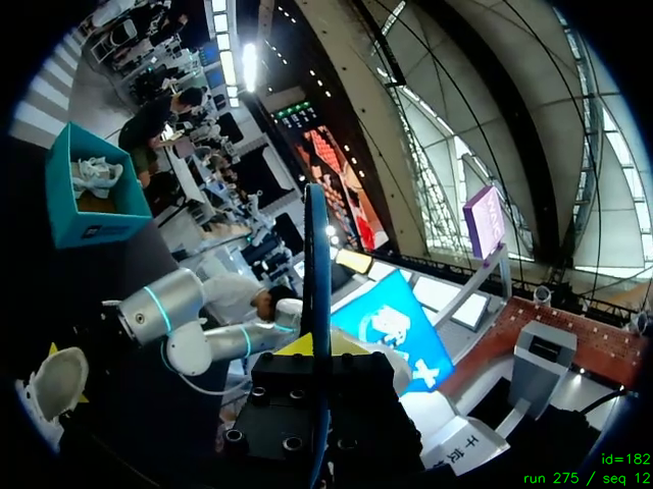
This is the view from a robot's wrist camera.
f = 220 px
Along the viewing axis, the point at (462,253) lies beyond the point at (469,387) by 10.5 feet.
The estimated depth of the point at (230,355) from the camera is 1.5 feet.
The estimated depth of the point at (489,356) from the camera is 5.1 feet.
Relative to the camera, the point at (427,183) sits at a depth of 17.6 feet.
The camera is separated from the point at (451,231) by 16.6 feet.
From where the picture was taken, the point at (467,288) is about 6.0 feet away.
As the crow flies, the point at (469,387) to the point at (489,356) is 1.4 feet.
